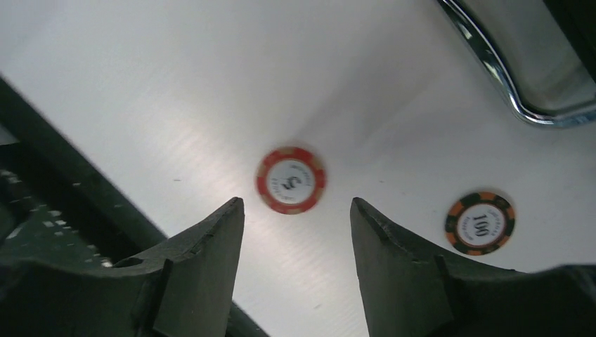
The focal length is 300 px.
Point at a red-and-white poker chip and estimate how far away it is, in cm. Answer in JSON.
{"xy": [290, 175], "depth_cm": 17.4}
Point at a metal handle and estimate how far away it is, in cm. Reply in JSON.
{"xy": [576, 115], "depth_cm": 14.2}
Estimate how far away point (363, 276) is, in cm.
11.9
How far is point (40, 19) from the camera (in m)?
0.156
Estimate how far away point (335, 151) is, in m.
0.170
